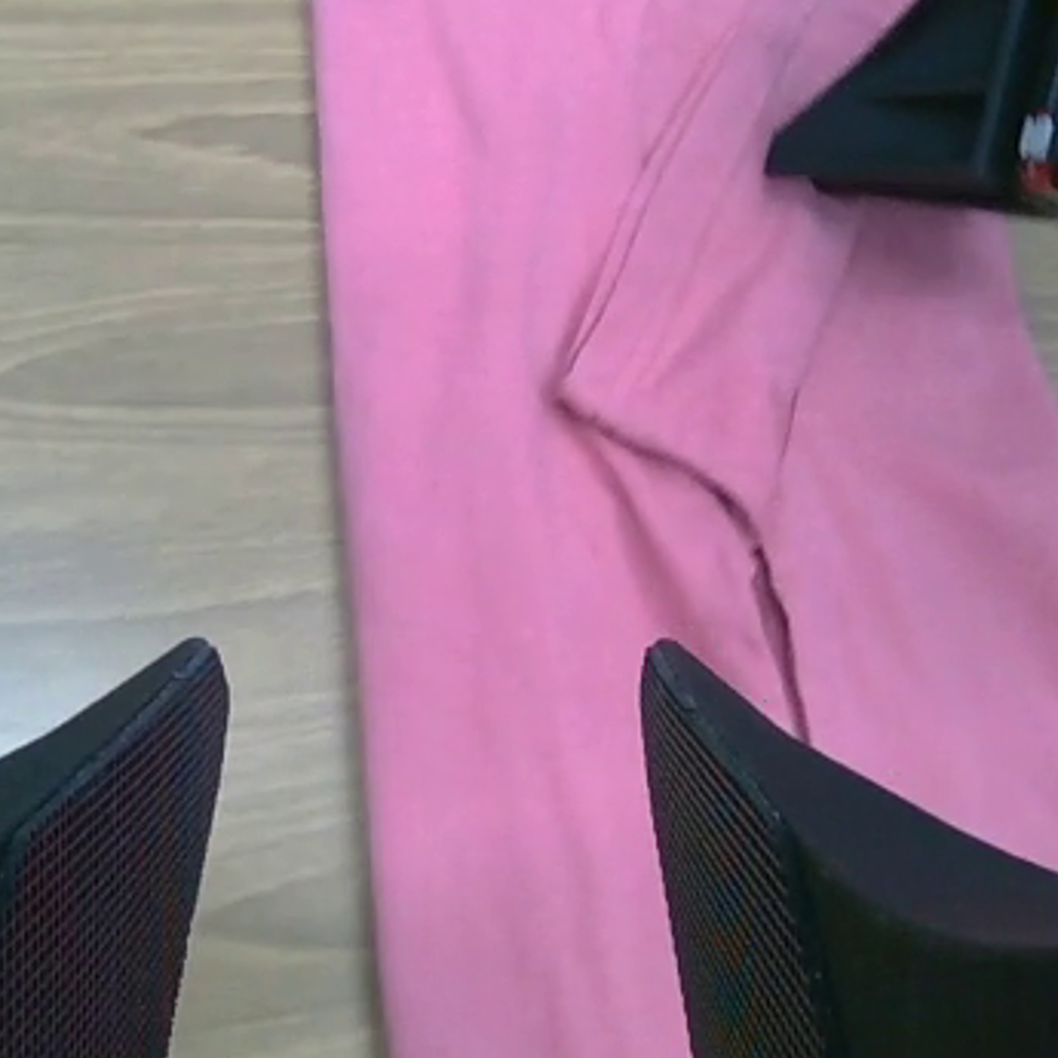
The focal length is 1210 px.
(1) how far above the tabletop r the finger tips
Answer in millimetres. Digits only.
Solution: 172
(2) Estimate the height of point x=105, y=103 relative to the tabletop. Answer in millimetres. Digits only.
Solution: 0
